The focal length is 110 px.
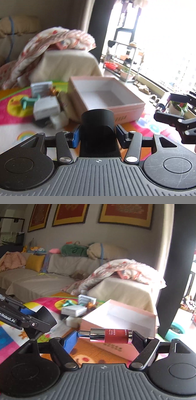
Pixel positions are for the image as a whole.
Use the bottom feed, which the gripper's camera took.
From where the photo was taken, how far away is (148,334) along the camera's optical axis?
37.0 centimetres

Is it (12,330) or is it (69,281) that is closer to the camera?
(12,330)

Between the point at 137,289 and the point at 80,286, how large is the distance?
1.100ft

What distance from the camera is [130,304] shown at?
0.534 m

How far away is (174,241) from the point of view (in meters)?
0.717

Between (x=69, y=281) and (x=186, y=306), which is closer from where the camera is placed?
(x=69, y=281)

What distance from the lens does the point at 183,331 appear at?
1155 millimetres

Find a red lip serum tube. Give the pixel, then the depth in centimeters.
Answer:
(105,335), 13.1 centimeters

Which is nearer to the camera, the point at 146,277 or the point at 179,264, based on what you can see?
the point at 146,277

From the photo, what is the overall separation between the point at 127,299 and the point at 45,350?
1.621 feet

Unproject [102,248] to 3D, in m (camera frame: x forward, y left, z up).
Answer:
(1.127, -0.043, 0.579)

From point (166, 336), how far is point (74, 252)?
4.961 ft

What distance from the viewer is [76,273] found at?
1.153 meters

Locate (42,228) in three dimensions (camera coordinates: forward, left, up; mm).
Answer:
(1650, 1100, 1434)

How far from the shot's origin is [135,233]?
1.114 meters

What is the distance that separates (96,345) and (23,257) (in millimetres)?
2201

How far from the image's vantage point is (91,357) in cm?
25.2

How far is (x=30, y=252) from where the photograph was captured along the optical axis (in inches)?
66.15
